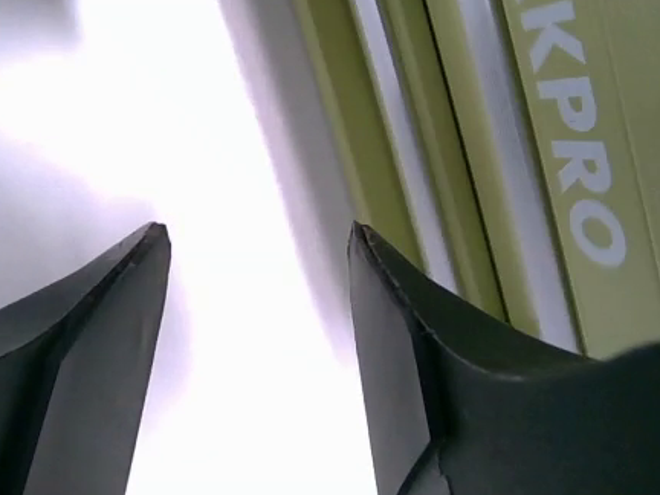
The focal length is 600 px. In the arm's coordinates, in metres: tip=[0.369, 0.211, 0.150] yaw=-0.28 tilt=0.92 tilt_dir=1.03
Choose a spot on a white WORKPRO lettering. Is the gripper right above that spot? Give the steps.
White WORKPRO lettering: pixel (550, 26)
Spot straight below the gripper: (178, 206)
Offset right in the picture ≈ 0.063 m
Offset up in the picture ≈ 0.051 m
Picture right, in the arm's axes = (cos(yaw), sin(yaw)) = (cos(-0.28), sin(-0.28)) = (0.961, -0.276)
Picture up, in the arm's axes = (-sin(yaw), cos(yaw)) = (0.276, 0.961)
Move = offset right · picture right + offset up · picture up = 0.063 · (0.961, -0.276) + 0.051 · (0.276, 0.961) = (0.075, 0.032) m
Goal = tip + move = (0.369, 0.211) + (0.075, 0.032) = (0.444, 0.243) m
Distance to move = √(0.075² + 0.032²) = 0.082 m
Lined up (within 0.02 m)? 0.082 ≥ 0.02, so no
